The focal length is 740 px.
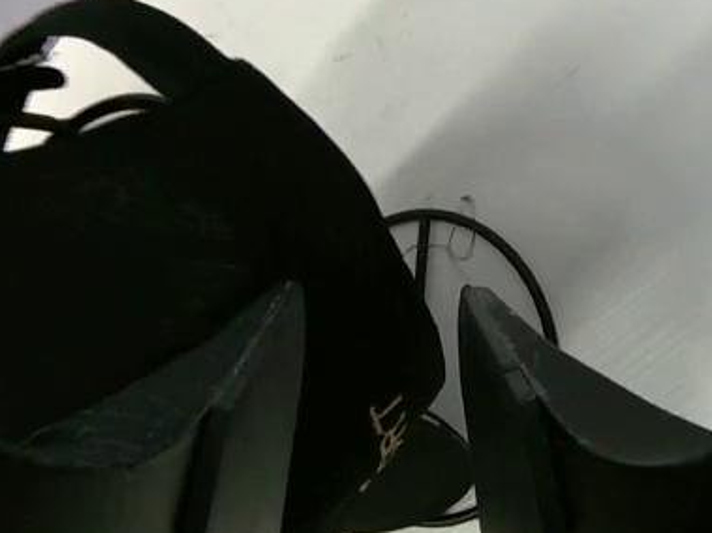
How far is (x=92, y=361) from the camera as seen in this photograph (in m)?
0.157

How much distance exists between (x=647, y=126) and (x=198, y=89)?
0.661 feet

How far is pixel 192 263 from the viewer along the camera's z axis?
15.7 cm

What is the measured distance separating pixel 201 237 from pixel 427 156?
0.218m

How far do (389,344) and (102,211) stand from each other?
0.067 metres

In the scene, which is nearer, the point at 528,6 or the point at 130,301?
the point at 130,301

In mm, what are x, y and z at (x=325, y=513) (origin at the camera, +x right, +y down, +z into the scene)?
(-6, 53, 164)

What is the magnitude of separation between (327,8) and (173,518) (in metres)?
0.384

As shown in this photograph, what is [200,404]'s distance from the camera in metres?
0.087

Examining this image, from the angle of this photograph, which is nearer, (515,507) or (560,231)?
(515,507)

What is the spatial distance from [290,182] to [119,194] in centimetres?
3.7

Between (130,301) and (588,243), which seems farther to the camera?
(588,243)

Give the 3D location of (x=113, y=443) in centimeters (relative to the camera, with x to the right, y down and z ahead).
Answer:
(-2.3, 1.7, 7.3)

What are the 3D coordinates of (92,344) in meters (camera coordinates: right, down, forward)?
(-0.055, 0.016, 0.158)

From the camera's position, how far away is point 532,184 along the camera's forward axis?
12.69 inches

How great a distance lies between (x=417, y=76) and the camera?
1.204 feet

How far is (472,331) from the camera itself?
12.2cm

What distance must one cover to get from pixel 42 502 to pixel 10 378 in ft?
0.395

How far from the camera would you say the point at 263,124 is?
160 mm

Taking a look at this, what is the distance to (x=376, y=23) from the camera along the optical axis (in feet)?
1.271

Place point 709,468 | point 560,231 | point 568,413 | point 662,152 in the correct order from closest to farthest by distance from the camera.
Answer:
point 709,468 → point 568,413 → point 662,152 → point 560,231

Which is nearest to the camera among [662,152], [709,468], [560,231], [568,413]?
[709,468]

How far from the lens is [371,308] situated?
156 mm
